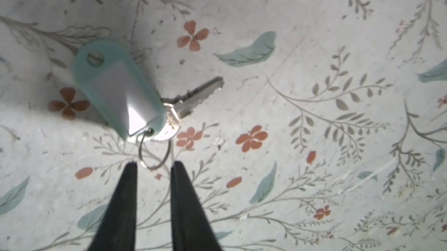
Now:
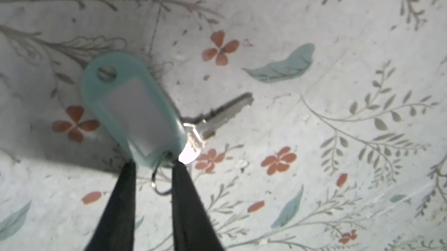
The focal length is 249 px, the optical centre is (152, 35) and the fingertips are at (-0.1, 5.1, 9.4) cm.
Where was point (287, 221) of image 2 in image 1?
[264, 196]
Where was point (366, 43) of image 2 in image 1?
[321, 31]
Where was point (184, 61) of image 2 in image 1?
[162, 47]
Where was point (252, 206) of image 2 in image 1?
[231, 181]
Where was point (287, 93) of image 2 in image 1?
[255, 76]
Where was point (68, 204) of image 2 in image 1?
[63, 179]
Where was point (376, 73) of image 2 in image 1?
[333, 58]
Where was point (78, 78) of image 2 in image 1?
[70, 62]
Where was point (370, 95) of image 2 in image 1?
[329, 78]
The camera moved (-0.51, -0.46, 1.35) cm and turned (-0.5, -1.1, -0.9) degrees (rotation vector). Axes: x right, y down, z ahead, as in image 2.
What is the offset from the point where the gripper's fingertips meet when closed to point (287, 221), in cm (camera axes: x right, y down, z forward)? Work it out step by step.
Same point in image 1: (264, 196)
Lens distortion: small
Corrected for the turn = (264, 196) rotated by (0.5, 1.1, 0.9) degrees = (267, 196)
Disparity in y = 196 - 221 = -25 px
Pixels from centre = 196 - 35 = 161 px
Depth = (focal length × move down - pixels from centre × move ahead) / disparity = (249 × (-0.46) - 161 × 1.35) / (-25) = (-114.54 - 217.35) / (-25) = -331.89 / (-25) = 13.3 cm
Right of the camera ≈ 7.3 cm
Down from the camera ≈ 9.3 cm
From the fingertips = (right, down, depth) - fingertips = (7.3, 9.3, 13.3) - (-0.1, 5.1, 9.4) = (7.4, 4.2, 3.9) cm
Between the fingers? no
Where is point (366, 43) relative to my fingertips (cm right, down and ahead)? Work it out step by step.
Same point in image 1: (321, 31)
Lens distortion: small
Corrected for the turn = (321, 31) rotated by (0.5, 1.1, 0.9) degrees = (328, 31)
Disparity in x = 328 - 366 = -38 px
Pixels from centre = 328 - 152 = 176 px
Depth = (focal length × move right - pixels from centre × move ahead) / disparity = (249 × (-0.51) - 176 × 1.35) / (-38) = (-126.99 - 237.6) / (-38) = -364.59 / (-38) = 9.6 cm
Right of the camera = (x - centre x) × depth / focal length = (366 - 152) × 9.6 / 249 = 8.3 cm
Down from the camera = (y - centre y) × depth / focal length = (43 - 35) × 9.6 / 249 = 0.3 cm
From the fingertips = (right, down, depth) - fingertips = (8.3, 0.3, 9.6) - (-0.1, 5.1, 9.4) = (8.4, -4.8, 0.2) cm
Between the fingers? no
